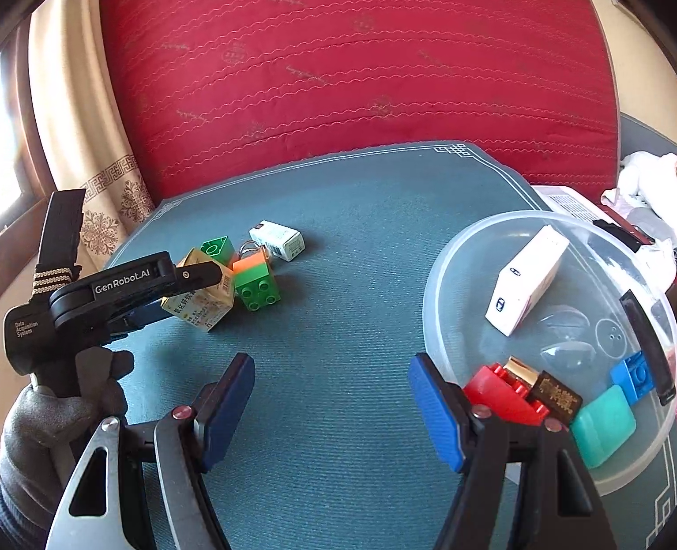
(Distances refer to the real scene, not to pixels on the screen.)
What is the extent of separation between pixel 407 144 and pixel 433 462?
1.858 feet

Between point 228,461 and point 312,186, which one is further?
point 312,186

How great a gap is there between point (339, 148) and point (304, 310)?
50.4 cm

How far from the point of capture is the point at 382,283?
0.737 feet

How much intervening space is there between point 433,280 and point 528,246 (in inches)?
2.84

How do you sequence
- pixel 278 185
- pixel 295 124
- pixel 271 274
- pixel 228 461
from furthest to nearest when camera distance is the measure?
pixel 295 124
pixel 278 185
pixel 271 274
pixel 228 461

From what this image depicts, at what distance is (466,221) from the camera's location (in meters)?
0.271

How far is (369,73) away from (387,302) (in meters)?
0.565

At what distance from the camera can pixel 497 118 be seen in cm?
52.7

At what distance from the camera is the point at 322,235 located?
0.300 meters

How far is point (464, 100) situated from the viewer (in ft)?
1.688

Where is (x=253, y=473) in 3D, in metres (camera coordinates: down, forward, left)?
(0.118, 0.124, 0.050)

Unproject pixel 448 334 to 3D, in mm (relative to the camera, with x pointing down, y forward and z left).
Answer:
(34, 146, -64)

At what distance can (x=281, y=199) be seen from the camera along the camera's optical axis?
40.2 centimetres

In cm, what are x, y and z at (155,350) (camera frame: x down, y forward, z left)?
(7.2, 21.4, 17.9)

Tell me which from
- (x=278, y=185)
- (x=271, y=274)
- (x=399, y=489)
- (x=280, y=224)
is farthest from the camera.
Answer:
(x=278, y=185)

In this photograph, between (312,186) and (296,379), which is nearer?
(296,379)

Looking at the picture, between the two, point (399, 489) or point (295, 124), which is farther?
point (295, 124)

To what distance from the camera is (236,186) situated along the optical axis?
1.683 ft

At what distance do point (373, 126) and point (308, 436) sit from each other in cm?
62.6

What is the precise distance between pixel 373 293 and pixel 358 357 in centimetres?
5.9

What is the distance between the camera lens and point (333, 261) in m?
0.260

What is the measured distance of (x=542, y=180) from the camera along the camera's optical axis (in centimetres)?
60.0
